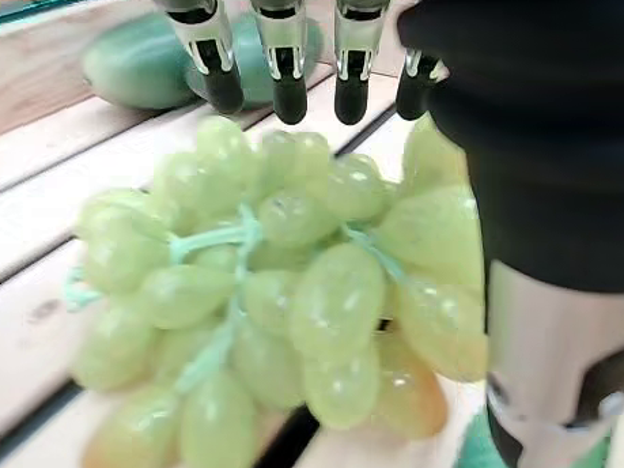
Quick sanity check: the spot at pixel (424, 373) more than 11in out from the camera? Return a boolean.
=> false
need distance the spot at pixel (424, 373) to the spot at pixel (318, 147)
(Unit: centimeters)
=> 9.1
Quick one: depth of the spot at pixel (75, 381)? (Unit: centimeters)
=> 15.5
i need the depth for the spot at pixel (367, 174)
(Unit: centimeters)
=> 14.6
